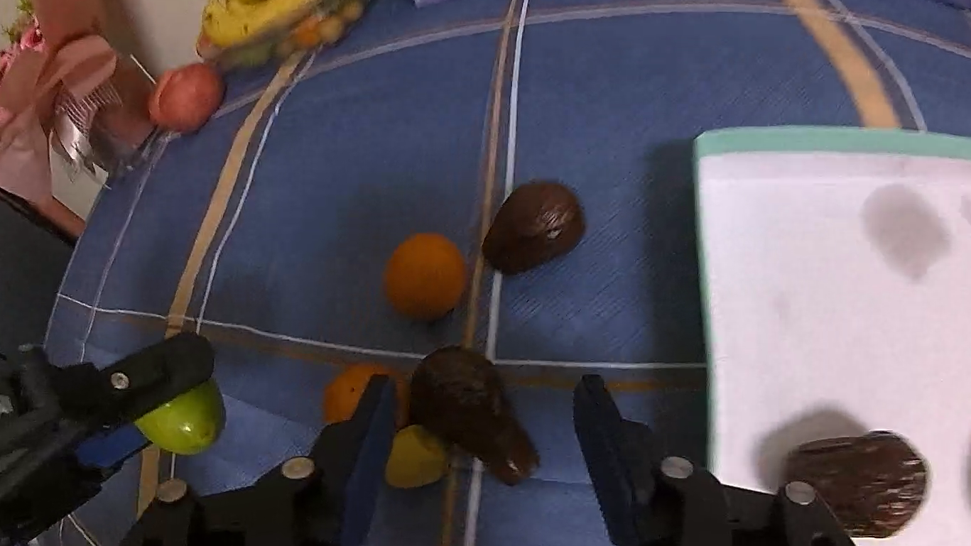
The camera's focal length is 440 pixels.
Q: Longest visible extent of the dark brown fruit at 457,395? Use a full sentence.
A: The object referred to as the dark brown fruit at 457,395 is roughly 49 millimeters long.
